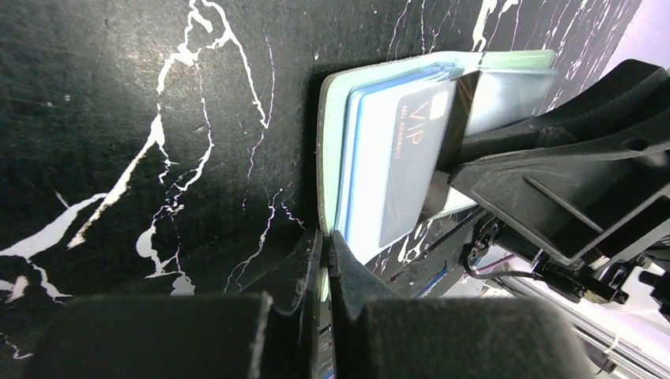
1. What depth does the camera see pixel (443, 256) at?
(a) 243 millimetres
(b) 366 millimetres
b
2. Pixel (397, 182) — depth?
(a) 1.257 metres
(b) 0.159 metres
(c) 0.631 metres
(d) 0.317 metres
b
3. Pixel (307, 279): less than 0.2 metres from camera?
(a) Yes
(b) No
a
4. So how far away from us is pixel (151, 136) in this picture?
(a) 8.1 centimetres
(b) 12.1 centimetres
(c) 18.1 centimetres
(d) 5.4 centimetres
a
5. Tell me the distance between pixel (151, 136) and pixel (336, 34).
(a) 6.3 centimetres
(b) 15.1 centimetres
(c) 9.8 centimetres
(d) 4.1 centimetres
a
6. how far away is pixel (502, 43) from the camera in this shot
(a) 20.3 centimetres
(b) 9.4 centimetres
a
